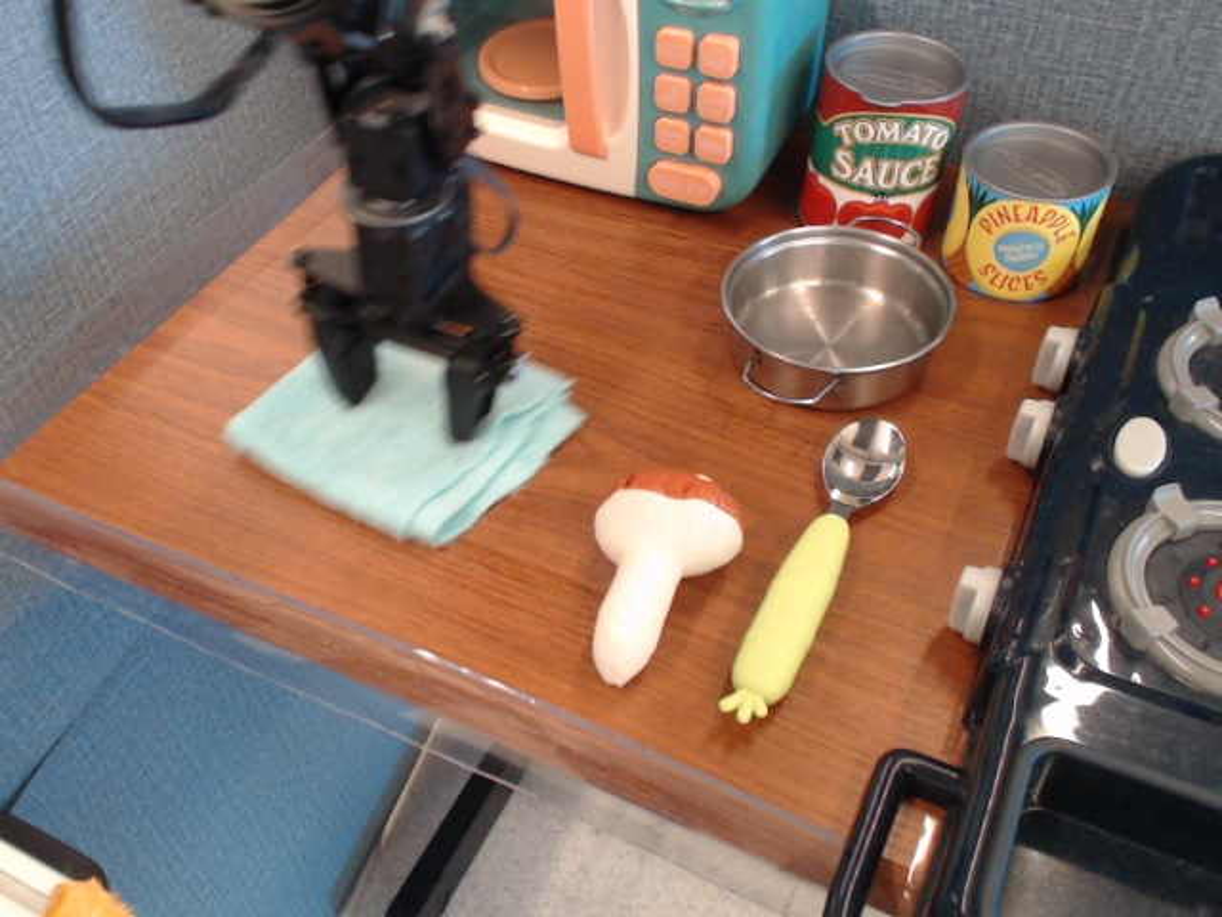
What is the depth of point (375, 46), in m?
0.352
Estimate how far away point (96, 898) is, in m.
0.260
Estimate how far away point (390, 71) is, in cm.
38.2
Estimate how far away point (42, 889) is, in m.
0.262
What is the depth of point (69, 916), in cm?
25.7
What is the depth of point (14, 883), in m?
0.263
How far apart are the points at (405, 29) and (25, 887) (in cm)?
26.2
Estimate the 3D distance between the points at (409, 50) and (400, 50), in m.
0.007
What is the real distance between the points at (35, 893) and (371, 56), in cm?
25.4
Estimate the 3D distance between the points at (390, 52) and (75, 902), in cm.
25.2
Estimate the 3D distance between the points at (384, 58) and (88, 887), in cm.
24.9
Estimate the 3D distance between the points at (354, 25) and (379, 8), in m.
0.012
